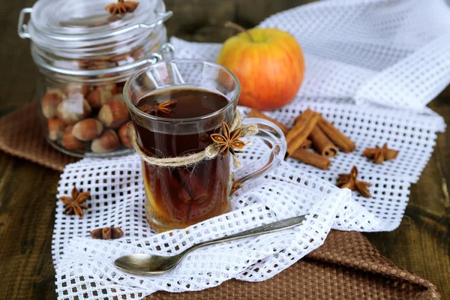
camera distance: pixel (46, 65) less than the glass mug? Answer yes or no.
no

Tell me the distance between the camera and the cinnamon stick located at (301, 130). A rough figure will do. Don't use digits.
sixty-seven centimetres

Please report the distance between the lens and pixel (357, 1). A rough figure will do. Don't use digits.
eighty-one centimetres

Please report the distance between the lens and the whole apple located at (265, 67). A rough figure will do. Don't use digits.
sixty-nine centimetres

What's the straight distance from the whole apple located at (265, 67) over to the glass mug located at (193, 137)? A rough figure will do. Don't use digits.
eighteen centimetres

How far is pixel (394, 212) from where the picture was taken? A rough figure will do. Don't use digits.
sixty centimetres

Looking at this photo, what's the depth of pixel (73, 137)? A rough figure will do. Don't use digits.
sixty-four centimetres

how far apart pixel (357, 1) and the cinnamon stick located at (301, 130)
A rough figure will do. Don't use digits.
twenty centimetres

